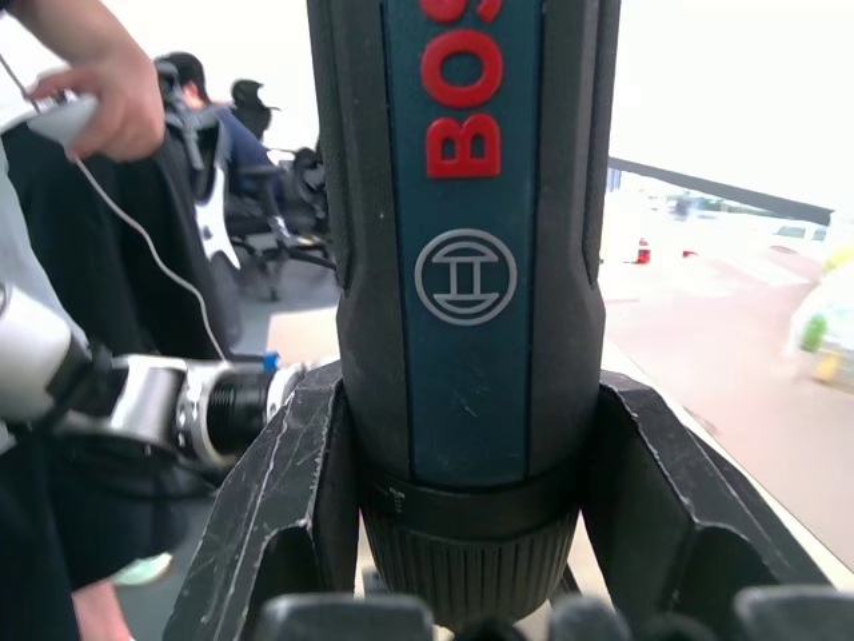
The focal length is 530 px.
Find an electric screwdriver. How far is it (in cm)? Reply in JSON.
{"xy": [467, 110], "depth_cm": 5.7}
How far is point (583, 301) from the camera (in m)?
0.064
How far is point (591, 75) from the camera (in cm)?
5.8
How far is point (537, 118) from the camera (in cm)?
5.7
